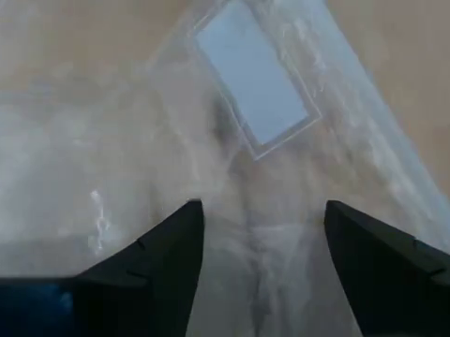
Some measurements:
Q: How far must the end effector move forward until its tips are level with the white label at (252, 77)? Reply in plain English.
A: Counting only the direction the gripper points, the white label at (252, 77) is ahead of the jaw tips by 43 millimetres.
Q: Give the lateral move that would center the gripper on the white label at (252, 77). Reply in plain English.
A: With respect to the gripper tips, the lateral displacement of the white label at (252, 77) is 4 millimetres left.
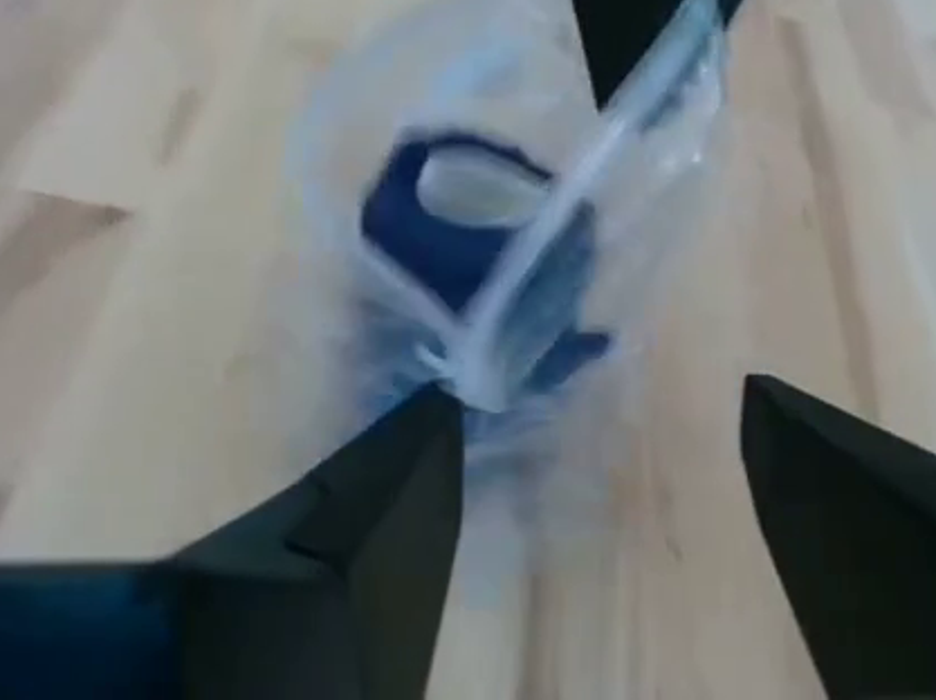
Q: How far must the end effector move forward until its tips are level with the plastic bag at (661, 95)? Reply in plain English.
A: Counting only the direction the gripper points, the plastic bag at (661, 95) is ahead of the jaw tips by 32 millimetres.
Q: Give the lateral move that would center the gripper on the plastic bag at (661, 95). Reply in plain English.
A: With respect to the gripper tips, the lateral displacement of the plastic bag at (661, 95) is 10 millimetres right.
